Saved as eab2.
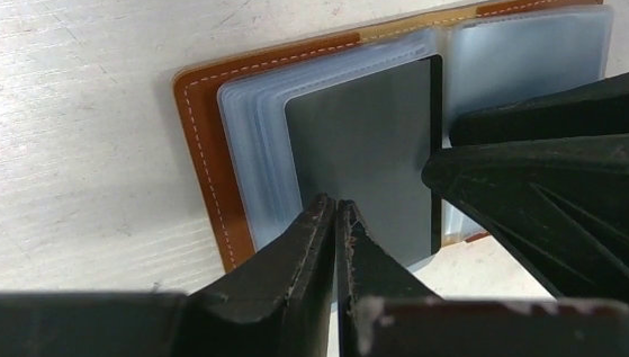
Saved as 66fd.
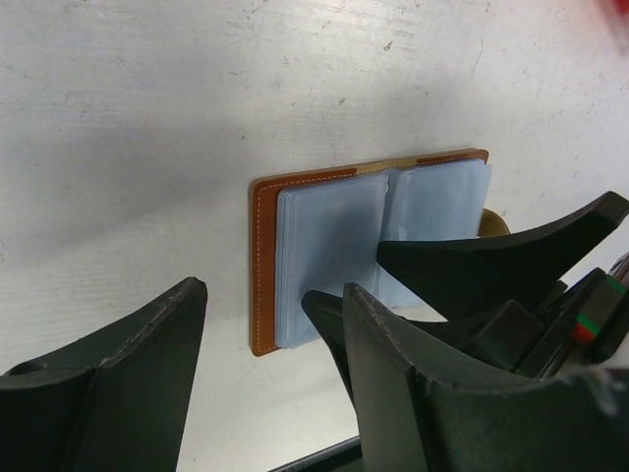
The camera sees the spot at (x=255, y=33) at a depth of 7 inches.
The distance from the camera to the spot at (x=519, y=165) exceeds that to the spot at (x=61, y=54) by 7 inches.
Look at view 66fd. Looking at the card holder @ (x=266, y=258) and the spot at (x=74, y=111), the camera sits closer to the spot at (x=74, y=111).
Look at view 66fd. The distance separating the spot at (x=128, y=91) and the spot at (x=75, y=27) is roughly 1 inch.
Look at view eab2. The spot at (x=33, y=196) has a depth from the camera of 6 inches.
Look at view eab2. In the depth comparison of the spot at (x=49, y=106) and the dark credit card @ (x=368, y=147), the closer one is the spot at (x=49, y=106).
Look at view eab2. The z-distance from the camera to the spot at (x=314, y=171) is 6 inches.
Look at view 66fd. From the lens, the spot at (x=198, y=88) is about 6 inches away.
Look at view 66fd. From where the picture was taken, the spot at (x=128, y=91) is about 6 inches away.
